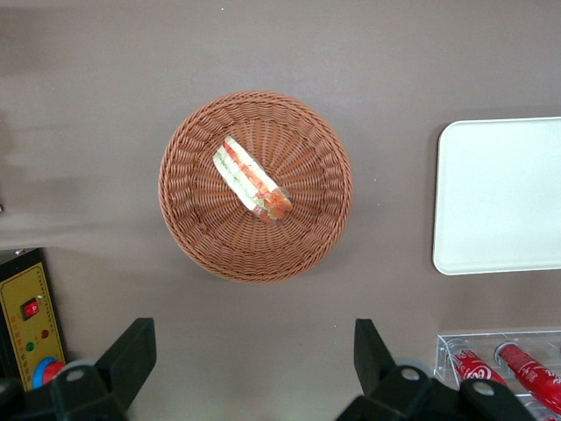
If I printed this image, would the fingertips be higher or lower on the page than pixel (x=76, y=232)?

lower

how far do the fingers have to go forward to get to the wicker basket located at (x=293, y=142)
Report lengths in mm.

approximately 399 millimetres

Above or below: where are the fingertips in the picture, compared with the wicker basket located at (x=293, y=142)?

below

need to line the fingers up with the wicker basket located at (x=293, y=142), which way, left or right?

right

